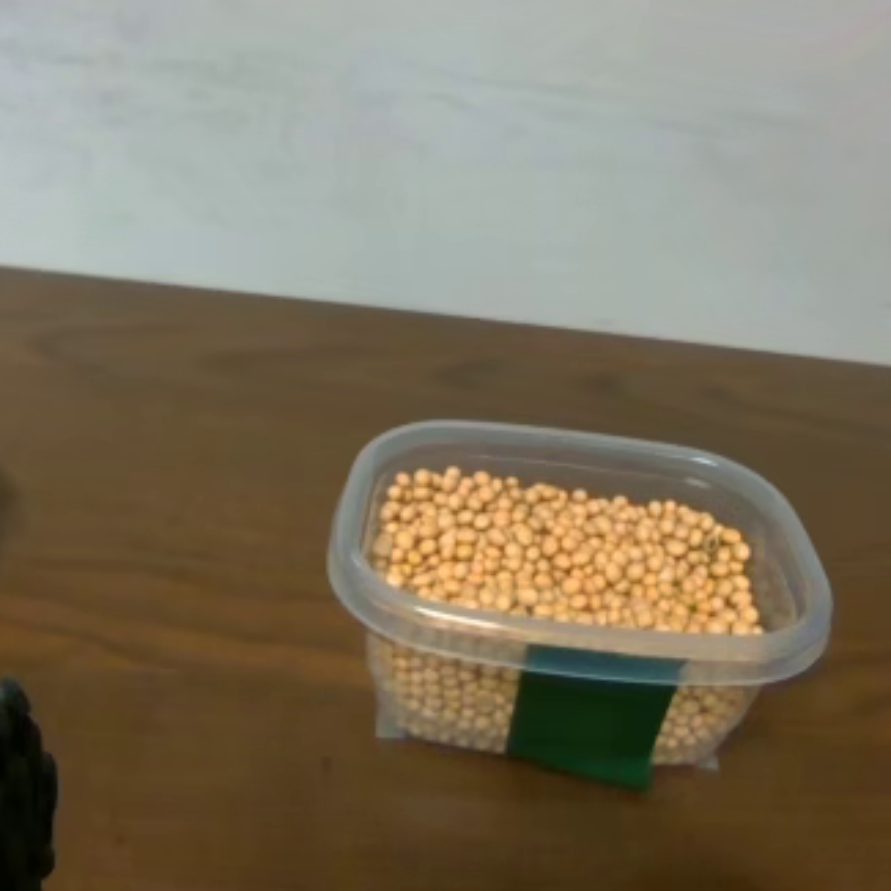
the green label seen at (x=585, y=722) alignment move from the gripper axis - right: 3 cm, then down: 12 cm
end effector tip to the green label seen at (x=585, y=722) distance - 19 cm
